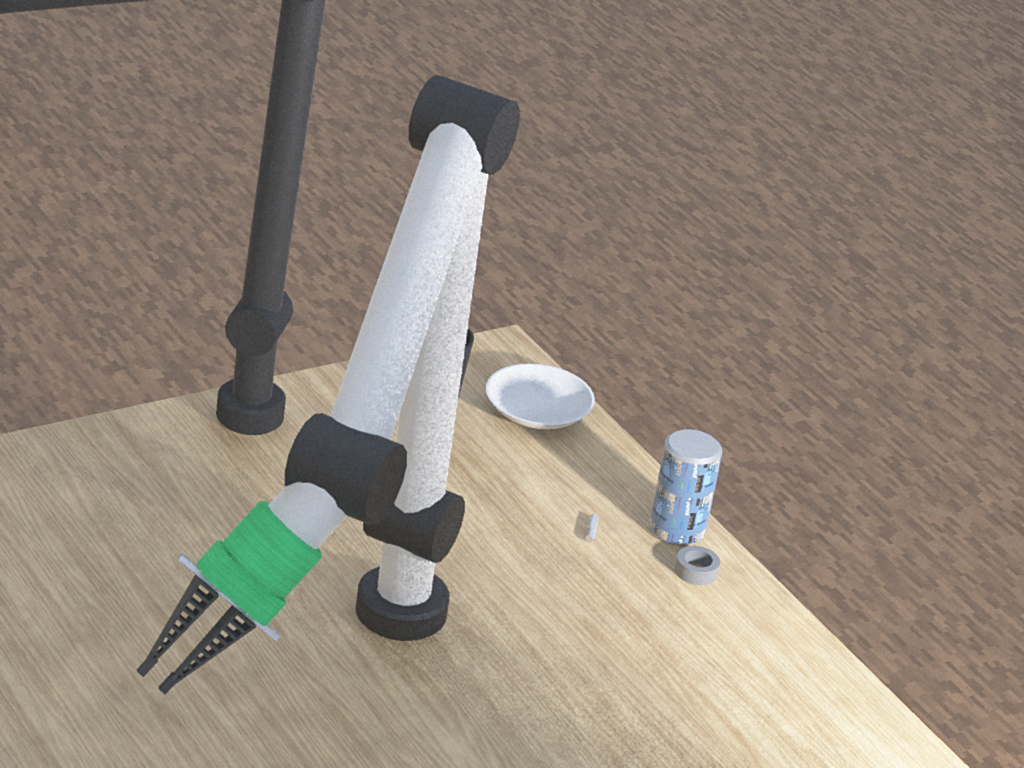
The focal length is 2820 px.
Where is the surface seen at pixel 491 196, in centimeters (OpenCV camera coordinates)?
(-4.1, -37.9, 571.0)

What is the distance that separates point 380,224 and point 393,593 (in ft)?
8.54

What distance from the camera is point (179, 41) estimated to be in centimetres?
610.4

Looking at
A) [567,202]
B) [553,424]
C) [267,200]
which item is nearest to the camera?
[267,200]

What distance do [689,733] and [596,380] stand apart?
2.26m

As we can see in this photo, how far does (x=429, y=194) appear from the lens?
8.664ft

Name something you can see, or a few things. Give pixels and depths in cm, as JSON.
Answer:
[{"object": "can", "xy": [685, 487], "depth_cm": 318.8}, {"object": "battery", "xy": [591, 528], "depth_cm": 322.5}]

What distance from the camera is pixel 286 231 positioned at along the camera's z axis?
10.439ft

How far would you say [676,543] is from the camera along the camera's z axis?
10.598ft

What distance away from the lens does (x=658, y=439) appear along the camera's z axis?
5.04 metres

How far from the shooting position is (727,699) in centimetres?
301.3

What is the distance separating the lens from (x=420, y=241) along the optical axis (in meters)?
2.61

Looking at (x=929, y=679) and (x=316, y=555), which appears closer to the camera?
(x=316, y=555)

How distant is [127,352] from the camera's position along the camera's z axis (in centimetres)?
505.7

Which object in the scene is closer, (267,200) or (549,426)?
(267,200)

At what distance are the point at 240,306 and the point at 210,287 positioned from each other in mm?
2060

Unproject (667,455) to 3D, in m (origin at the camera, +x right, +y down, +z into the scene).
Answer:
(0.175, 0.081, 3.186)

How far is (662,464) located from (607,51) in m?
3.25
